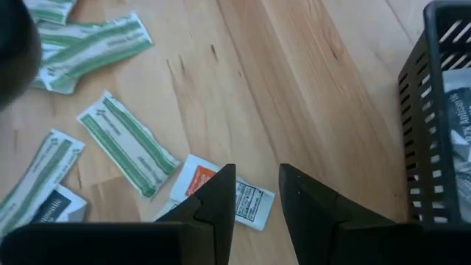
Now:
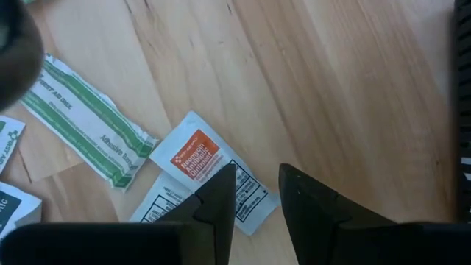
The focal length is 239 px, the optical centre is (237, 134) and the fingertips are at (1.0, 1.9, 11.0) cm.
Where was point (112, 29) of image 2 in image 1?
[158, 83]
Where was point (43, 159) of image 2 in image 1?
[93, 171]
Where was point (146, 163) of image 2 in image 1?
[168, 179]
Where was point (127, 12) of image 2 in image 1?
[169, 72]
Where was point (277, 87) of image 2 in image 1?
[271, 130]
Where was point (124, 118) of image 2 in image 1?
[157, 145]
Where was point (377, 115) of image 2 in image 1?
[346, 155]
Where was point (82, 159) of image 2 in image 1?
[121, 173]
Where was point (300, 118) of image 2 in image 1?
[288, 154]
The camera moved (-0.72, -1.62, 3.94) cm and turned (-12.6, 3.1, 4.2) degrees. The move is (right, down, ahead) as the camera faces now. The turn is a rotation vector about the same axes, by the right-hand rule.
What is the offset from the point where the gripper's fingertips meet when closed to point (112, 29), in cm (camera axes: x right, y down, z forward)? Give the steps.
In image 1: (158, 83)
Lens distortion: small
With the camera's turn undone = (158, 83) rotated by (12.6, -3.1, -4.2) degrees = (131, 30)
Shift in x = 131 - 112 = 19 px
Pixels from centre = 131 - 237 = -106 px
Depth = (focal length * move right - pixels from centre * move ahead) / shift = (239 * (-0.72) - (-106) * 3.94) / 19 = (-172.08 - (-417.64)) / 19 = 245.56 / 19 = 12.9 cm
Right of the camera = (x - centre x) * depth / focal length = (112 - 237) * 12.9 / 239 = -6.7 cm
Down from the camera = (y - centre y) * depth / focal length = (29 - 134) * 12.9 / 239 = -5.7 cm
From the fingertips = (right, down, depth) - fingertips = (-6.7, -5.7, 12.9) - (1.0, 1.9, 11.0) = (-7.7, -7.6, 1.9) cm
Between the fingers? no
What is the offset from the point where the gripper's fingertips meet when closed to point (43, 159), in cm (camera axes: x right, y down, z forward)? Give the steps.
In image 1: (93, 171)
Lens distortion: small
With the camera's turn undone = (93, 171) rotated by (12.6, -3.1, -4.2) degrees = (78, 130)
Shift in x = 78 - 43 = 35 px
Pixels from centre = 78 - 237 = -159 px
Depth = (focal length * move right - pixels from centre * move ahead) / shift = (239 * (-0.72) - (-159) * 3.94) / 35 = (-172.08 - (-626.46)) / 35 = 454.38 / 35 = 13.0 cm
Right of the camera ≈ -10.7 cm
Down from the camera ≈ 1.4 cm
From the fingertips = (right, down, depth) - fingertips = (-10.7, 1.4, 13.0) - (1.0, 1.9, 11.0) = (-11.7, -0.5, 2.0) cm
Between the fingers? no
